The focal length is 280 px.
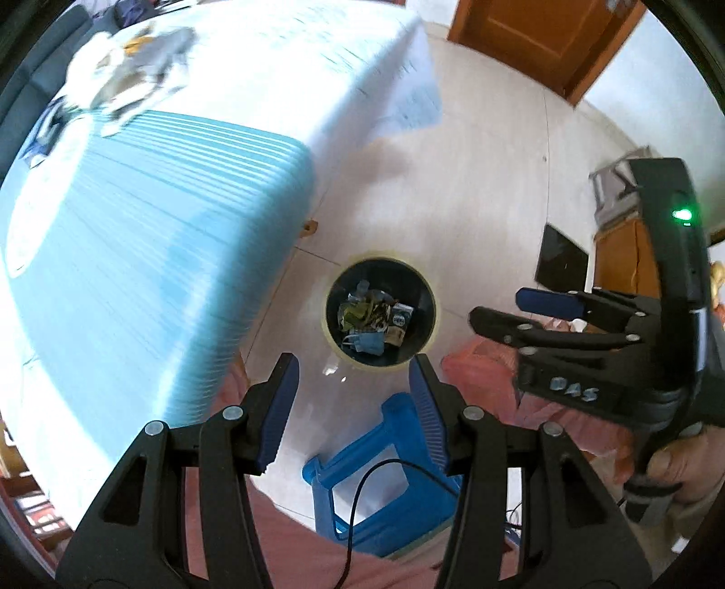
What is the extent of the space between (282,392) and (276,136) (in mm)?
149

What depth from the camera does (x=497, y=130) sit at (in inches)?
40.00

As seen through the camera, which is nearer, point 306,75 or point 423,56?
point 306,75

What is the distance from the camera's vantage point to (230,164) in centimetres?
15.0

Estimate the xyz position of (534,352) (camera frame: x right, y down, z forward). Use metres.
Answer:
(0.085, 0.032, 0.111)

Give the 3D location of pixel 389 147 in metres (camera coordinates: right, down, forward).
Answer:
(0.128, -0.518, 0.956)

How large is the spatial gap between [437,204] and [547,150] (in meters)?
0.77

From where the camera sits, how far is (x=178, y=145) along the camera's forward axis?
0.15 m

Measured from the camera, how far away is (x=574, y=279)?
88.0 centimetres

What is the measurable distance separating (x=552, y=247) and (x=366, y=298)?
79.3 centimetres

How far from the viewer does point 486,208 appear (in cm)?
92.0

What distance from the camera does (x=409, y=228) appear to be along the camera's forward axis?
88.6 centimetres

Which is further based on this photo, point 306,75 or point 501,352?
point 501,352

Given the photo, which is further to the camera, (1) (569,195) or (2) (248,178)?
(1) (569,195)

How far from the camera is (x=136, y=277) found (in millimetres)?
134

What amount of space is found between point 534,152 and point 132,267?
4.730 feet

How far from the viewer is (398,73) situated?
0.26 meters
